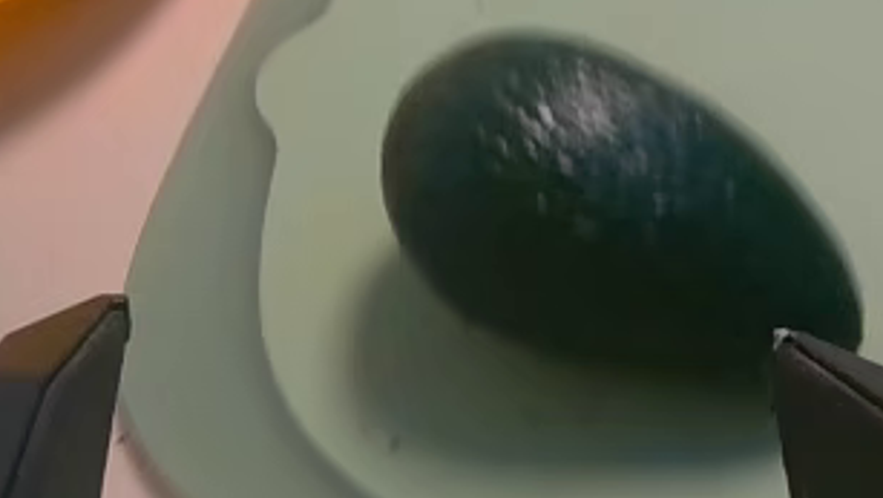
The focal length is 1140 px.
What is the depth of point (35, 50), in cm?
31.4
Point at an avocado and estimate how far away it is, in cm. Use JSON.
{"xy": [573, 202], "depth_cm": 18.0}
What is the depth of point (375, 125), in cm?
26.8
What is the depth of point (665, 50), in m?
0.259
